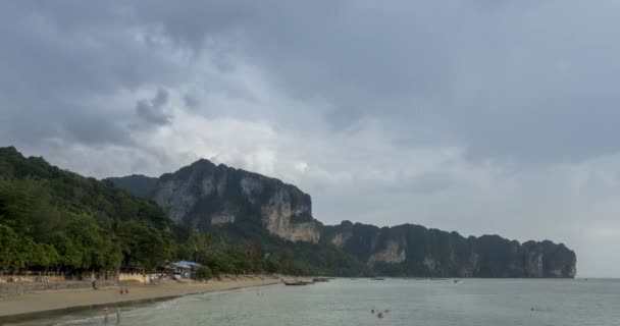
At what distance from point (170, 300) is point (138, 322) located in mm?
29453

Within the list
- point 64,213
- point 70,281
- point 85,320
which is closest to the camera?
point 85,320

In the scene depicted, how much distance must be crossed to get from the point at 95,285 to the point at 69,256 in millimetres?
5882

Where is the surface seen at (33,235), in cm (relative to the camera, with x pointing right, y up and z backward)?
(-3078, -811, -6253)

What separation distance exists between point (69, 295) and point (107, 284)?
1629 cm

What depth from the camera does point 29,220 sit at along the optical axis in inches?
2489

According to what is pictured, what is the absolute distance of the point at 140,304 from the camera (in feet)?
199

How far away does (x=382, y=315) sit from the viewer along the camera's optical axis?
54719 millimetres

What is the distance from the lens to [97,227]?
2990 inches

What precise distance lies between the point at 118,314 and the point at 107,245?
33.3 metres

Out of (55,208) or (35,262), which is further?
(55,208)

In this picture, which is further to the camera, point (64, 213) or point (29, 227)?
point (64, 213)

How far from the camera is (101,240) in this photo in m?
71.2

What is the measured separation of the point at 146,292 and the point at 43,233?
1778 centimetres

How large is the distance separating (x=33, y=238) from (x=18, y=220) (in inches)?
132

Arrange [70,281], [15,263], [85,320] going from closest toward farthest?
[85,320] → [15,263] → [70,281]

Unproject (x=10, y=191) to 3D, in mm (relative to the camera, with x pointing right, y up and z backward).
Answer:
(-31428, -2945, -59062)

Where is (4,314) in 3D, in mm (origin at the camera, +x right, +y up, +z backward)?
(-22636, -11224, -41688)

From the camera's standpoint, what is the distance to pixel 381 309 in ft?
214

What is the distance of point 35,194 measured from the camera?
74.9 metres

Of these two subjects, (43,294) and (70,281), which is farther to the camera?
(70,281)

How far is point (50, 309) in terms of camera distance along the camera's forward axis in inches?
1918

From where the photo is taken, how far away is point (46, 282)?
56844 mm
